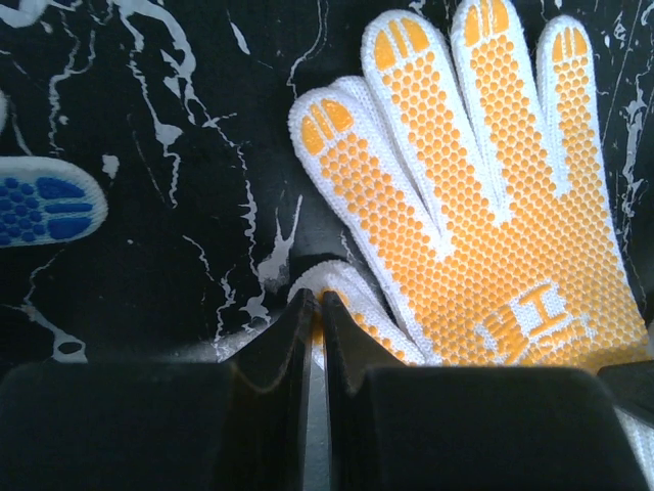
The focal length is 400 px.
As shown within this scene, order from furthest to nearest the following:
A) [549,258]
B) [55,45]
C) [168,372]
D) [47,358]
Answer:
[549,258] → [47,358] → [55,45] → [168,372]

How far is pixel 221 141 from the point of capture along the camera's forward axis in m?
0.14

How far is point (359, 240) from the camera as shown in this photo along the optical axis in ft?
0.49

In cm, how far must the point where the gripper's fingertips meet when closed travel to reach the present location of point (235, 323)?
3.4

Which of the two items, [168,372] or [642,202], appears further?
[642,202]

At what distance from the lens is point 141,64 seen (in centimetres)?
12.6

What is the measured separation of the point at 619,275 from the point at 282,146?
156 mm

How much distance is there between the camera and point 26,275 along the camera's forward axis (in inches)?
5.16

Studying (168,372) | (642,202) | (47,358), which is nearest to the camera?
(168,372)

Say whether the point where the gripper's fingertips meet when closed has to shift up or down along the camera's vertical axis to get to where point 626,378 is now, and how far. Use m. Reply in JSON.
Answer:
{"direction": "down", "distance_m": 0.036}

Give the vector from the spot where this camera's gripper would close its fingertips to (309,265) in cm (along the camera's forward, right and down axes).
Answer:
(0.8, -0.3, -1.2)

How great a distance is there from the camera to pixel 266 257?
15.2 centimetres

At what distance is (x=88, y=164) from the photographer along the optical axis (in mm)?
128

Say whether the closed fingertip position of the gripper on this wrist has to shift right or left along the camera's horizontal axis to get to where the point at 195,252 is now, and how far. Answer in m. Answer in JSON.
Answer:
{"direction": "left", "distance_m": 0.044}

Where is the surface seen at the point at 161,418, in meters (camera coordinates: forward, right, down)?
(0.031, -0.012, 0.013)

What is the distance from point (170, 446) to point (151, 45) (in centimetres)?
13.1

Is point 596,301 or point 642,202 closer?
point 596,301

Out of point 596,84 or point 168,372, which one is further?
point 596,84

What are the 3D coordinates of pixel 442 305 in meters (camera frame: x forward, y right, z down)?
(0.160, 0.050, 0.022)

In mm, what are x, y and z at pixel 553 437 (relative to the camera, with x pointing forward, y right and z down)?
(30, 18, 14)

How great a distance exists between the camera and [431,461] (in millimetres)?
29

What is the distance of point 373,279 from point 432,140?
5.8 centimetres

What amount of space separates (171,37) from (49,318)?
0.336ft

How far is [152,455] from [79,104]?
0.13m

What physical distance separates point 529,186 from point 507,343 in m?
0.06

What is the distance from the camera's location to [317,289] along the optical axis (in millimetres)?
152

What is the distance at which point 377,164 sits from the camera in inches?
5.45
